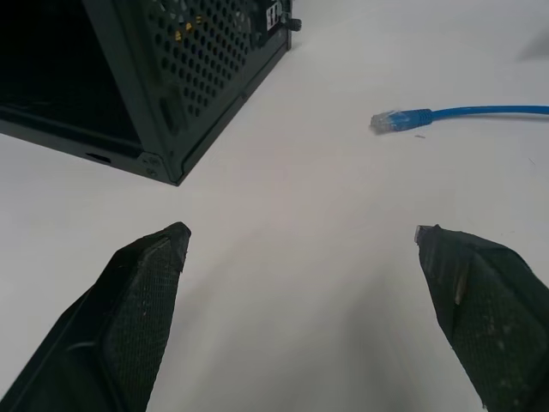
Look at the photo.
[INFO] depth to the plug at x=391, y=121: 21.9 cm
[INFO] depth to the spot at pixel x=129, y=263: 7.2 cm
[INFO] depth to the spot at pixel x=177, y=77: 17.2 cm
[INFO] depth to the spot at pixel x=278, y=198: 19.0 cm
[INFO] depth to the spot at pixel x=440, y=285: 8.7 cm
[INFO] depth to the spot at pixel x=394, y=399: 10.4 cm
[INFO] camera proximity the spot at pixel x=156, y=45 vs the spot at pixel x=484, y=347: the spot at pixel x=484, y=347
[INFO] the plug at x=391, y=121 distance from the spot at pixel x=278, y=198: 9.4 cm
